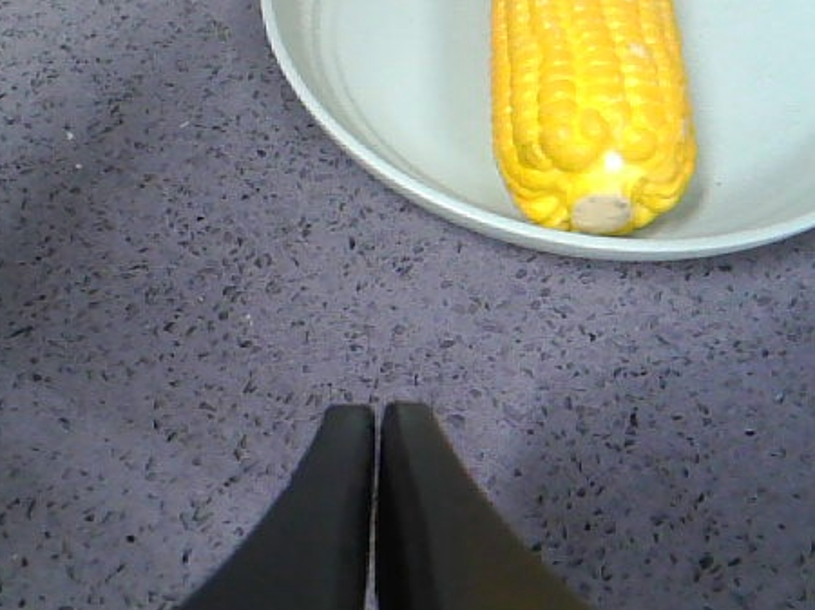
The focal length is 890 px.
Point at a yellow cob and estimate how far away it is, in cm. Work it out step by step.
Pixel: (591, 107)
Edge pixels: (493, 38), (678, 35)
Apparent size = √((678 - 493)² + (38 - 35)²) = 185 px
Real size ≈ 4.6 cm
Depth = focal length × real size / apparent size = 890 × 4.6 / 185 = 22.1 cm
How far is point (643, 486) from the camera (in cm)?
20.1
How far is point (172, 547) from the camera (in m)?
0.19
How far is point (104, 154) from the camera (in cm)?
25.3
